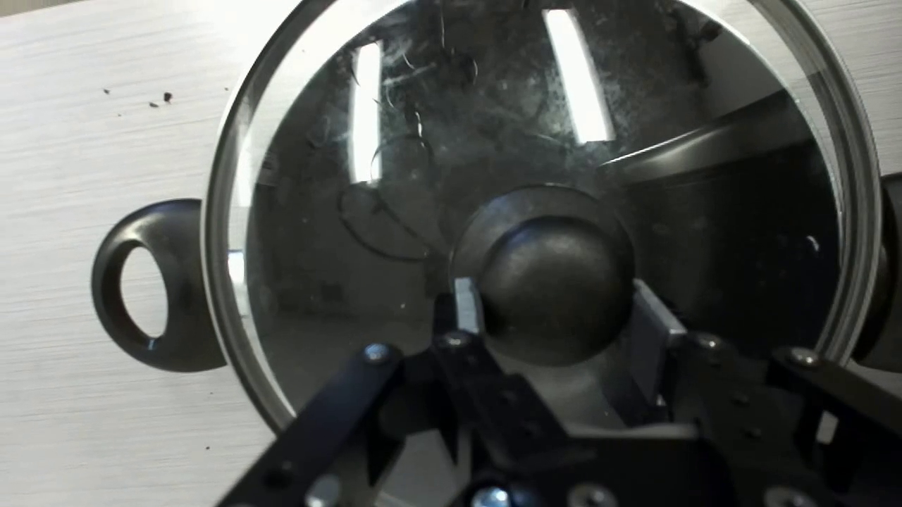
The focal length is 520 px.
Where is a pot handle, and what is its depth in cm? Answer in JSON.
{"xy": [161, 227], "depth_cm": 22.9}
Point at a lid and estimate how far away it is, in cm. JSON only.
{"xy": [552, 148], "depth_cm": 19.7}
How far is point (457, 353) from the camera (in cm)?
12.1
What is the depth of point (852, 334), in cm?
20.3
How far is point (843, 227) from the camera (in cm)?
20.1
